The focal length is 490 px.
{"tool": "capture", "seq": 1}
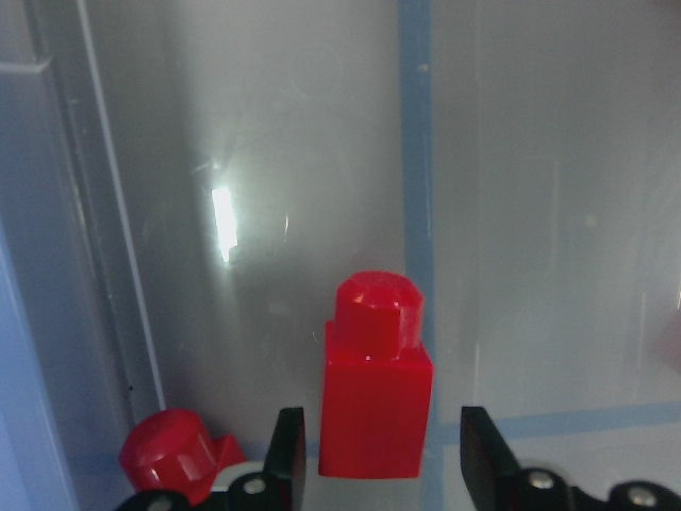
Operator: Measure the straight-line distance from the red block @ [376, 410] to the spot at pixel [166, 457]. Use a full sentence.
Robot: The red block @ [376, 410] and the spot at pixel [166, 457] are 65 millimeters apart.
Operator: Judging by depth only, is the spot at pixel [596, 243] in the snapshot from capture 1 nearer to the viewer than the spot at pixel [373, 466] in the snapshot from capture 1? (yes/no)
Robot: no
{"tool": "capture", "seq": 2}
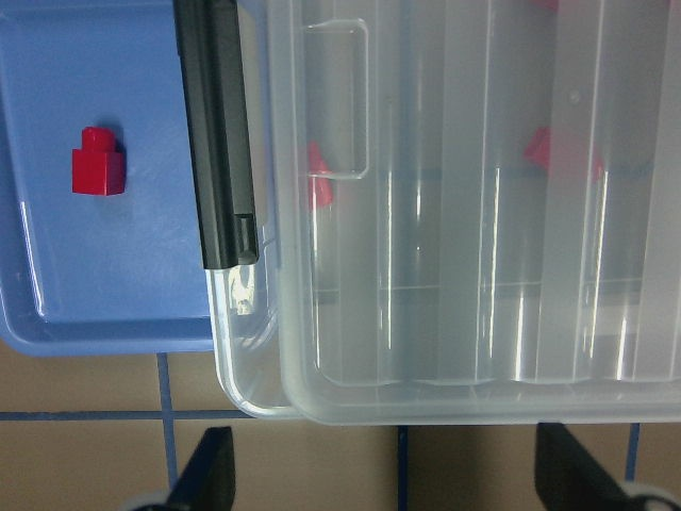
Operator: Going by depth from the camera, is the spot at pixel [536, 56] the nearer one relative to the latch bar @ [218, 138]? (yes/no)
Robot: no
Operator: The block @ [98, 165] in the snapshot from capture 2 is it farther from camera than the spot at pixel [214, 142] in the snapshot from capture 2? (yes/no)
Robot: yes
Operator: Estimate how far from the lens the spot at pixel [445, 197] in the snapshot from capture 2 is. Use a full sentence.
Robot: Along the camera's viewing axis, the spot at pixel [445, 197] in the snapshot from capture 2 is 448 millimeters out.
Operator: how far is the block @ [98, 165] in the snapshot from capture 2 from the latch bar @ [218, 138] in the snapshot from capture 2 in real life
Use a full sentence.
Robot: The latch bar @ [218, 138] in the snapshot from capture 2 and the block @ [98, 165] in the snapshot from capture 2 are 199 millimeters apart.
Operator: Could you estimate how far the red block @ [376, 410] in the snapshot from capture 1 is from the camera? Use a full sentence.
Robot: The depth at the red block @ [376, 410] in the snapshot from capture 1 is 138 millimeters.
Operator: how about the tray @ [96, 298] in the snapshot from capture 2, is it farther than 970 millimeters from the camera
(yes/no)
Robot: no
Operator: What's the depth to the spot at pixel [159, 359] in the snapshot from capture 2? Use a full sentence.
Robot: The image puts the spot at pixel [159, 359] in the snapshot from capture 2 at a depth of 482 millimeters.
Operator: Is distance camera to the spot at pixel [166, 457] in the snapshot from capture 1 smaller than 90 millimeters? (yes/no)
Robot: no
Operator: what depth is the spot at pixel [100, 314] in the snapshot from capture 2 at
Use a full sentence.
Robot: From the lens, the spot at pixel [100, 314] in the snapshot from capture 2 is about 474 millimeters away.
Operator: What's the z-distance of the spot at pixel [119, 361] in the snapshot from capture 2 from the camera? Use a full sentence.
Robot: The spot at pixel [119, 361] in the snapshot from capture 2 lies at roughly 484 millimeters from the camera.
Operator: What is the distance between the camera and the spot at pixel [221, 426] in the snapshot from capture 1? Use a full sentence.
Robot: The distance from the camera to the spot at pixel [221, 426] in the snapshot from capture 1 is 178 millimeters.
